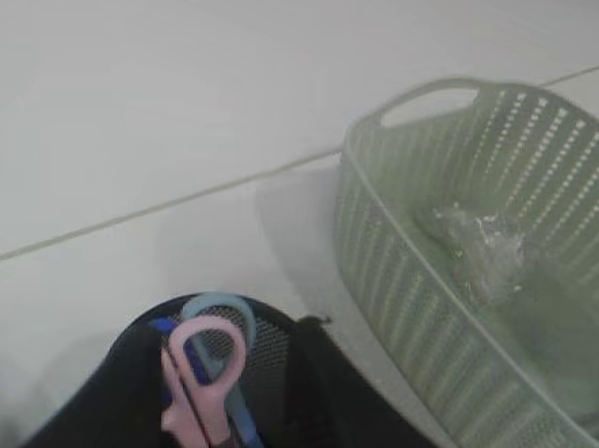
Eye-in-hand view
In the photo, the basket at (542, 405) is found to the right of the gripper.
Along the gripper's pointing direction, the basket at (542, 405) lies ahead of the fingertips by 10.2 cm.
